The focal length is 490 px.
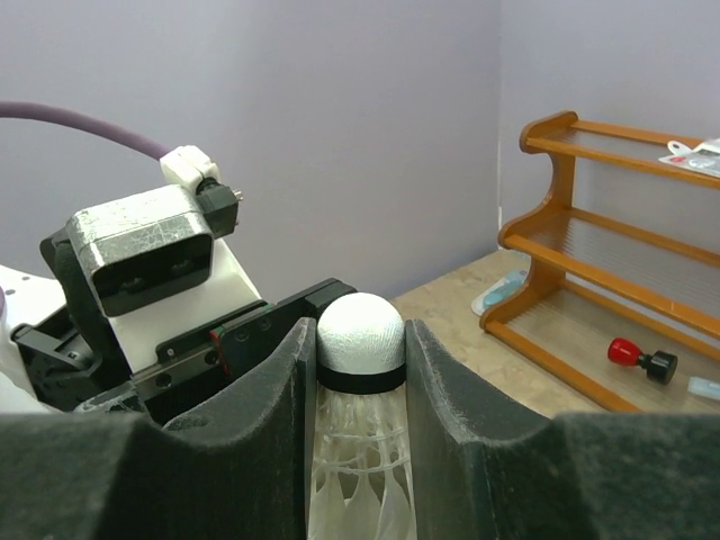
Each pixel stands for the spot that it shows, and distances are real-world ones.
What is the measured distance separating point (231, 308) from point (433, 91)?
27.79 inches

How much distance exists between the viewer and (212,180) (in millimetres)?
188

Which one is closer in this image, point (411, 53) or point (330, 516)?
point (330, 516)

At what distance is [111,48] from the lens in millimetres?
590

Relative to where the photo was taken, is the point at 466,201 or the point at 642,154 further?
the point at 466,201

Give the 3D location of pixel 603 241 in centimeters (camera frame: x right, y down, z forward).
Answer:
(36.7, -4.3, 72.9)

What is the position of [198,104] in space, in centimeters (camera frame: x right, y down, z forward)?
(-21.5, -22.1, 65.7)

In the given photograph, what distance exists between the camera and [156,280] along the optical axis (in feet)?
0.592

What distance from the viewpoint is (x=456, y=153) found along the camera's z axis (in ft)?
2.917

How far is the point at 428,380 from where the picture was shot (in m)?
0.094

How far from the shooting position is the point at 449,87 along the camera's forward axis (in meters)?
0.826

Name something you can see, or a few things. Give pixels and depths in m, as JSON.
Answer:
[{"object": "white feather shuttlecock", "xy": [360, 338], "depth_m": 0.132}]

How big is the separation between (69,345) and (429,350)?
26.3cm

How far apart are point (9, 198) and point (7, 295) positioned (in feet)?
1.173

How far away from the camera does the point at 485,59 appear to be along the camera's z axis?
83.8cm

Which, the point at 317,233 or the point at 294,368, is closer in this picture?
the point at 294,368

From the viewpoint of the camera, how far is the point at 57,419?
0.114 ft

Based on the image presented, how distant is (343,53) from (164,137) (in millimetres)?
283
